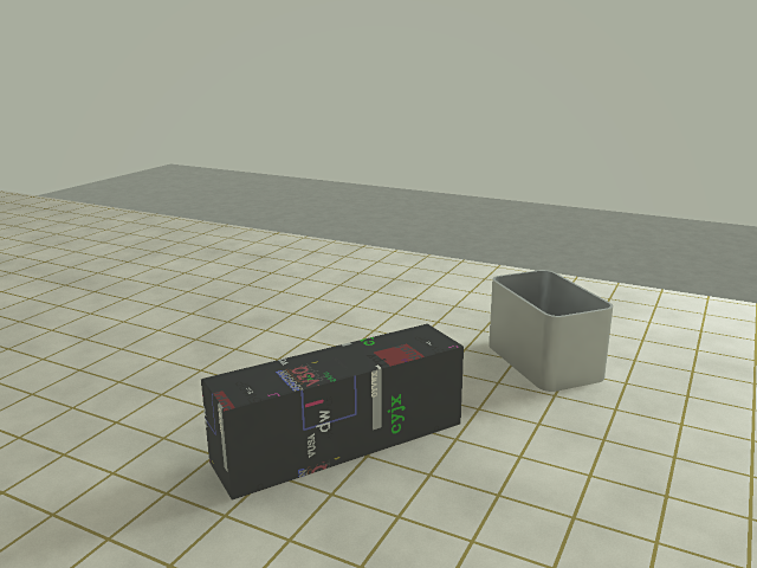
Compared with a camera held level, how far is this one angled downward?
20 deg
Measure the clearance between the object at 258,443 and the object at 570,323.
0.083 meters
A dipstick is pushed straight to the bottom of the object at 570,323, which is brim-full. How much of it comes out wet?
0.060 meters
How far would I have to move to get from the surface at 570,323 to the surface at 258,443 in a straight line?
0.247 meters
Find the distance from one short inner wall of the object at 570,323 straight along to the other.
0.092 meters
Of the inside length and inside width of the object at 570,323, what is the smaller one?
0.056 meters
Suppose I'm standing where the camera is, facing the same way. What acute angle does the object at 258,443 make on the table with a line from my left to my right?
30 deg
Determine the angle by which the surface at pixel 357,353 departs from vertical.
90 deg
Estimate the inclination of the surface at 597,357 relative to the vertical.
0 deg
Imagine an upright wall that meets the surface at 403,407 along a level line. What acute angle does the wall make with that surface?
0 deg
